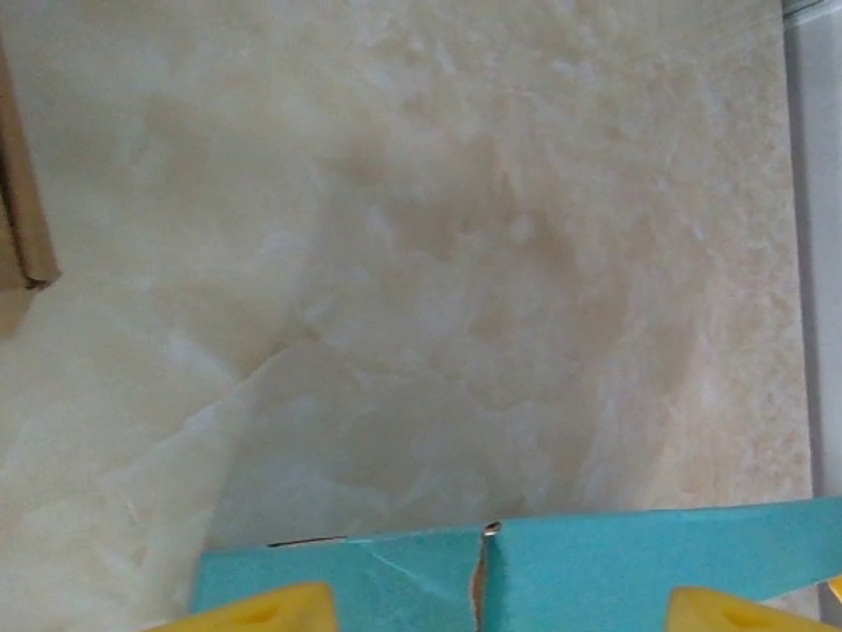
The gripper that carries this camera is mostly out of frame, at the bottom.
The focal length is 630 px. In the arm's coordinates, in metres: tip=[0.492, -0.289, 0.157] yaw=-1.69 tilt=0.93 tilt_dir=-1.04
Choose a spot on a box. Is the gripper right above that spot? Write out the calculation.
Box: at (26, 266)
Going straight down, the gripper lands at: (168, 516)
Error right in the picture ≈ -0.046 m
Error up in the picture ≈ 0.058 m
Picture right, in the arm's axes = (cos(yaw), sin(yaw)) = (cos(-1.69), sin(-1.69)) = (-0.119, -0.993)
Picture up, in the arm's axes = (-sin(yaw), cos(yaw)) = (0.993, -0.119)
Move = error right × picture right + error up × picture up = -0.046 × (-0.119, -0.993) + 0.058 × (0.993, -0.119) = (0.063, 0.039) m
New position = tip + move = (0.492, -0.289) + (0.063, 0.039) = (0.555, -0.250) m
Length of the move = √(0.063² + 0.039²) = 0.074 m
Lined up (within 0.02 m)? 0.074 ≥ 0.02, so no
